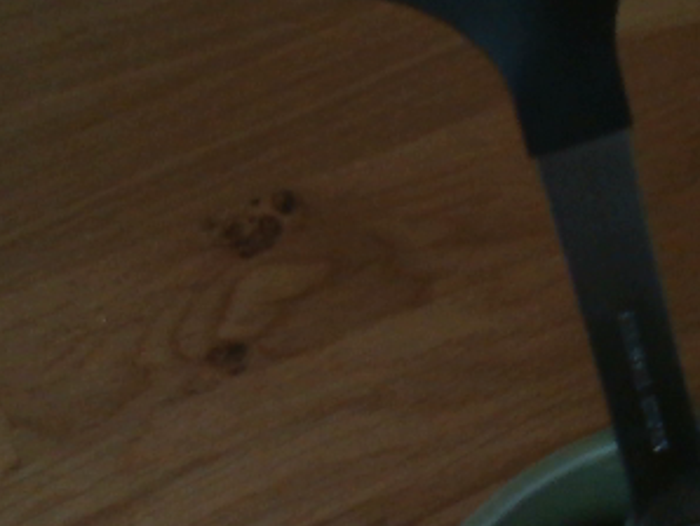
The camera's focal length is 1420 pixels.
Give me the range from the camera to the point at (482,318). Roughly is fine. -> The depth is 419mm.
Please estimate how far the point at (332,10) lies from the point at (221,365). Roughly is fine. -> That's roughly 122mm.
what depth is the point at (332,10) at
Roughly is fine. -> Estimated at 456mm.
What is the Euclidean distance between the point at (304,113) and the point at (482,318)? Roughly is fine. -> Close to 87mm.
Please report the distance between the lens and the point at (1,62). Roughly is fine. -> 461mm, roughly.
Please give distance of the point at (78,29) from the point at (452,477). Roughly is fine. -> My estimate is 189mm.
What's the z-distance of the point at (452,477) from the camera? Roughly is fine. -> About 405mm from the camera.
